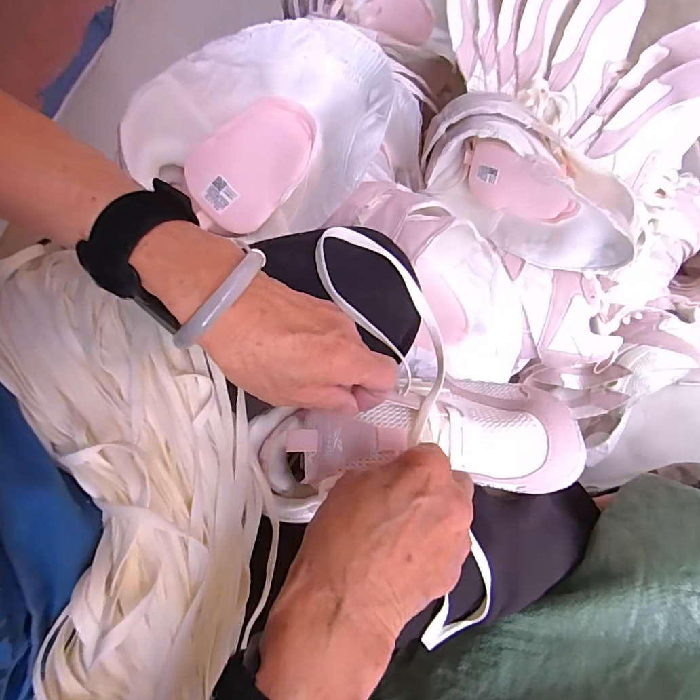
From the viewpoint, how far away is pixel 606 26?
467 mm

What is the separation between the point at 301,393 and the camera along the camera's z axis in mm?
246

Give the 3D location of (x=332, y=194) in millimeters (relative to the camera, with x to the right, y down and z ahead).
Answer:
(-15, -130, 367)

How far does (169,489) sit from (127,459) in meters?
0.032

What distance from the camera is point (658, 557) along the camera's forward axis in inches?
16.86

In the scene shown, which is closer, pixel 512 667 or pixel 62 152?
pixel 62 152

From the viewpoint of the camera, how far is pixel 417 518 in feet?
0.667

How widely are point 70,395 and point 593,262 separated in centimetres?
49.9

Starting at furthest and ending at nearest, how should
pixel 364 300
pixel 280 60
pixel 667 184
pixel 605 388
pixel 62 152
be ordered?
pixel 605 388 > pixel 667 184 > pixel 280 60 > pixel 364 300 > pixel 62 152

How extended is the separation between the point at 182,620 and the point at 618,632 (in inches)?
15.90

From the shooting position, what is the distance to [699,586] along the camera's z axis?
0.400 metres

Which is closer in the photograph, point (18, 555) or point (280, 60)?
point (18, 555)

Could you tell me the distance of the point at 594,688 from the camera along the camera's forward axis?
1.327 ft

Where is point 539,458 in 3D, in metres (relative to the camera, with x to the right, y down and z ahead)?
(0.131, 0.075, 0.302)

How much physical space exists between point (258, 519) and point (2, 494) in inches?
5.83

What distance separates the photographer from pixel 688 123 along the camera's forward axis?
1.524 feet

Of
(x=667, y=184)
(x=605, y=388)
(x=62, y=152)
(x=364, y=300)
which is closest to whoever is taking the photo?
(x=62, y=152)

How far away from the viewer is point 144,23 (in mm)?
965

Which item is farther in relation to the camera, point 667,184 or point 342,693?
point 667,184

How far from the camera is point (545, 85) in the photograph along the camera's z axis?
45.8 centimetres

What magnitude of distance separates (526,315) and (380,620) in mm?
418

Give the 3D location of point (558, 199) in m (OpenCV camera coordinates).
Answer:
(0.219, -0.158, 0.461)
